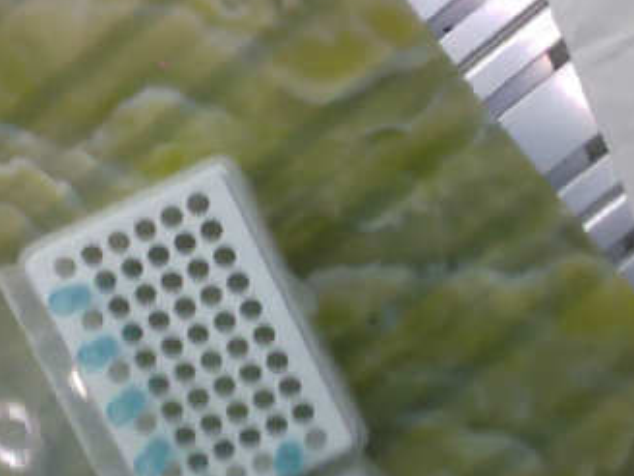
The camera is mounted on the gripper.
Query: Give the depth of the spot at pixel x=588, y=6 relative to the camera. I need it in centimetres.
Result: Its depth is about 35.8 centimetres.
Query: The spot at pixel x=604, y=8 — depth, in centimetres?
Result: That's 35.8 centimetres.
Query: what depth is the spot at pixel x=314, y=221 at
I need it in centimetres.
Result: 36.2 centimetres or so.
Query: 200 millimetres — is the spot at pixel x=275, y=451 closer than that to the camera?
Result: no
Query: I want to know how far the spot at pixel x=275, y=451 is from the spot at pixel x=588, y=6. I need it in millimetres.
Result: Estimated: 216 millimetres.
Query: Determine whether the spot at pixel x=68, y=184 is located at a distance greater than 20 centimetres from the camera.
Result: yes
